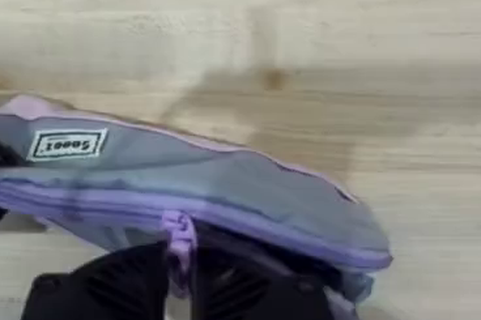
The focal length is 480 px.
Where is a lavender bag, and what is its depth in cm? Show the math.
Position in the image: (205, 180)
Edge pixels: (25, 158), (391, 255)
Size in pixels = √((391 − 25)² + (255 − 158)²) = 379 px
True size ≈ 17.4 cm
Depth = focal length × true size ÷ size in pixels = 480 × 17.4 ÷ 379 = 22.0 cm
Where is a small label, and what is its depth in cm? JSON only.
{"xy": [67, 144], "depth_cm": 23.7}
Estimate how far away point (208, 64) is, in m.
0.28
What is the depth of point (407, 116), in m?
0.27
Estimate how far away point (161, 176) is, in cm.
20.5
